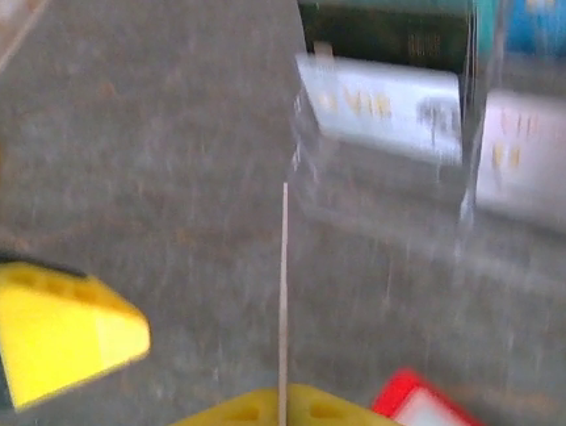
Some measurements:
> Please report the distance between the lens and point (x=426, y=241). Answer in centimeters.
About 27.8 cm.
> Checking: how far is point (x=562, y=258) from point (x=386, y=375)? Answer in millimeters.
104 mm or so.
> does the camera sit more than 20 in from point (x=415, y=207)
no
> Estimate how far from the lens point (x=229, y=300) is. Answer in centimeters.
Close to 31.6 cm.
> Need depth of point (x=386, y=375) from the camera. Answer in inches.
I'd say 10.2 in.
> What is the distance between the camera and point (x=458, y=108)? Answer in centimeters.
Its depth is about 23.3 cm.
